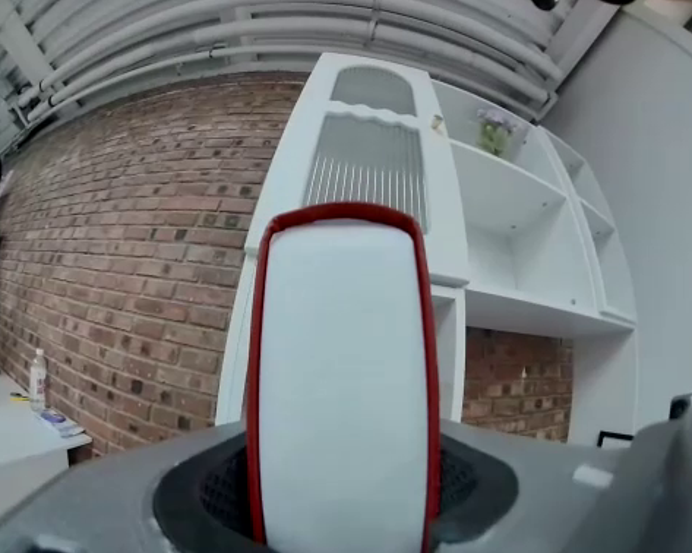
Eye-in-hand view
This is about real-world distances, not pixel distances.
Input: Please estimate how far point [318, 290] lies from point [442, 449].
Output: Roughly 0.078 metres.
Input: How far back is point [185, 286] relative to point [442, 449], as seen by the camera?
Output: Point [185, 286] is 0.479 metres farther back.
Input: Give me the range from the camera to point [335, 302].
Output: 0.078 metres, roughly.
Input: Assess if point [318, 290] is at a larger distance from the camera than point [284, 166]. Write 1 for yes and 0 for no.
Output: 0
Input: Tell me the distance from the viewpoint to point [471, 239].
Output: Approximately 0.640 metres.
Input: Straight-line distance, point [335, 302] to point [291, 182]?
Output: Just about 0.276 metres.
